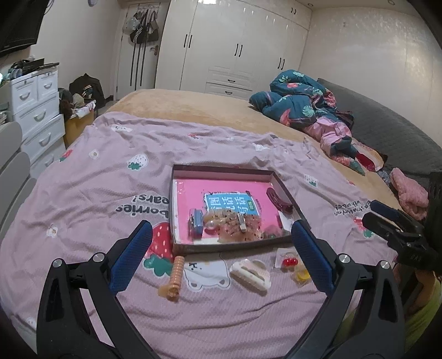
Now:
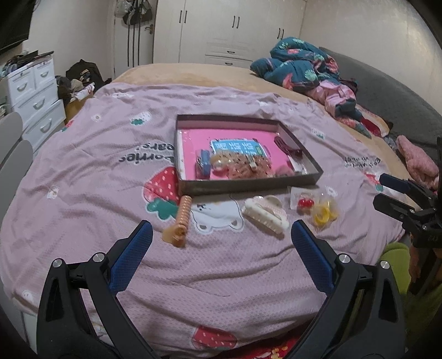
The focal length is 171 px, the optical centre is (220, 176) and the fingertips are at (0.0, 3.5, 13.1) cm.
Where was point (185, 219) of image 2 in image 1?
[178, 279]
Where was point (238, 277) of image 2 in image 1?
[223, 328]
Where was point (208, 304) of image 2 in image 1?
[197, 348]
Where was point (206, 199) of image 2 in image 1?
[198, 258]
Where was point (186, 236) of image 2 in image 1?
[178, 293]
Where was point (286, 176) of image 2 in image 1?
[274, 236]
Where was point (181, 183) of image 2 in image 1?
[175, 246]
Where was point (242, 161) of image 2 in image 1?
[233, 222]
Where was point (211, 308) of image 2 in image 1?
[199, 351]
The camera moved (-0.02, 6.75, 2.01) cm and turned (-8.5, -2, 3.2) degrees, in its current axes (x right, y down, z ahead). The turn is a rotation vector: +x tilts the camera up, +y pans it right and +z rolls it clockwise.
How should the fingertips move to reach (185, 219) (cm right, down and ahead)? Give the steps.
Match in image 1: (178, 279)
Lens distortion: too large to triangulate
Depth ≈ 21.9 cm
Right of the camera ≈ -4.8 cm
Down from the camera ≈ 5.8 cm
Offset = (right, down, depth) − fingertips = (-4.8, 5.8, 21.9) − (0.0, 3.5, 13.1) = (-4.8, 2.3, 8.8) cm
Between the fingers? no
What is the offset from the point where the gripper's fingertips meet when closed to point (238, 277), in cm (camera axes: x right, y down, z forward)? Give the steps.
Match in image 1: (223, 328)
Lens distortion: too large to triangulate
Depth ≈ 18.5 cm
Right of the camera ≈ 2.2 cm
Down from the camera ≈ 12.7 cm
Offset = (right, down, depth) − fingertips = (2.2, 12.7, 18.5) − (0.0, 3.5, 13.1) = (2.2, 9.2, 5.4) cm
Between the fingers? no
